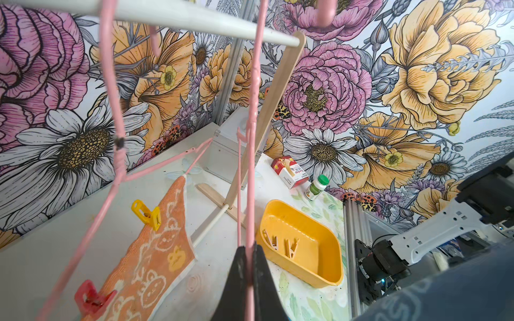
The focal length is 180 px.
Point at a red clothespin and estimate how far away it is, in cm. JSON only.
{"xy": [89, 297], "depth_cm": 15.0}
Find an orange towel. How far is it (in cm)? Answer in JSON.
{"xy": [155, 258], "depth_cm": 32.0}
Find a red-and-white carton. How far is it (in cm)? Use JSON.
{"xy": [290, 172], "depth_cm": 75.5}
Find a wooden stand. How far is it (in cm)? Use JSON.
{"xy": [278, 91], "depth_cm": 34.6}
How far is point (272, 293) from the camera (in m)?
0.063
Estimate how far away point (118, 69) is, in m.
0.368
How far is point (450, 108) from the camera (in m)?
0.579
